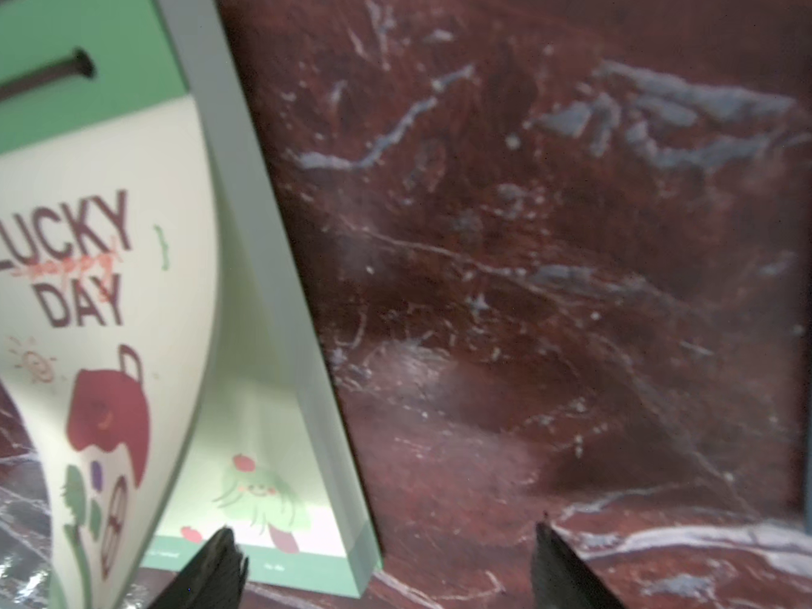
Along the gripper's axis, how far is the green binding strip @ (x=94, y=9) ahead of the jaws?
~0.7 in

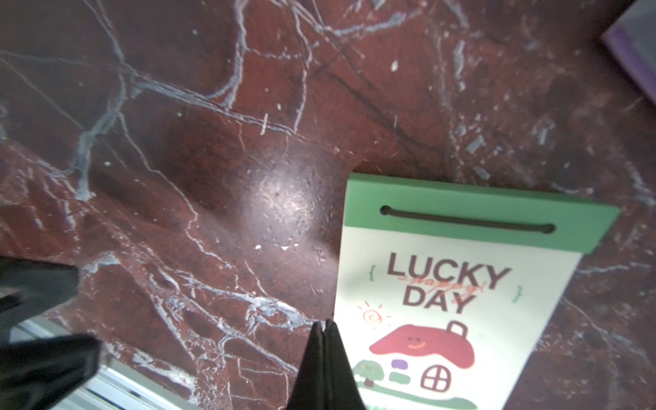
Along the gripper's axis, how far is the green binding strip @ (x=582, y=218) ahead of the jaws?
~0.4 in

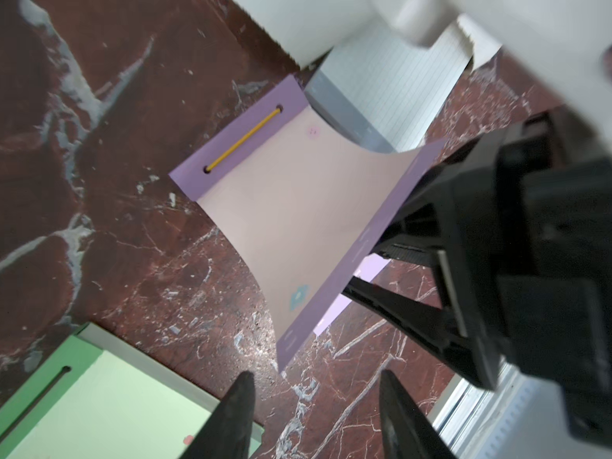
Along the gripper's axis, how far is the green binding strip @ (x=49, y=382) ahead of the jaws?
~1.2 in

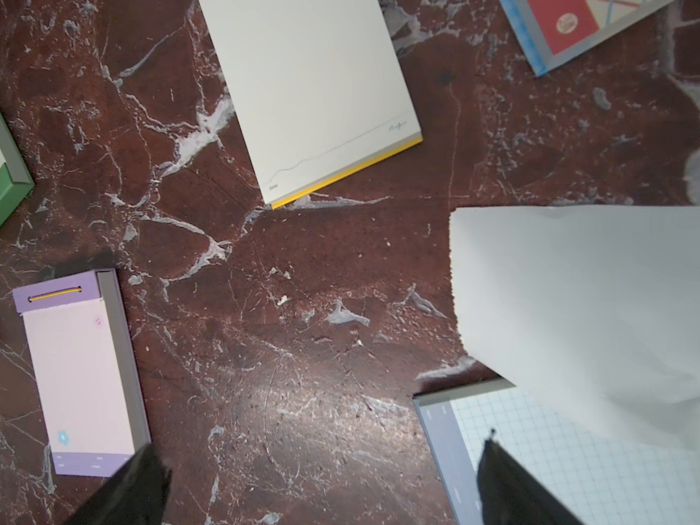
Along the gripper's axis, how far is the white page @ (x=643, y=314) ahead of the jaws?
~2.5 in

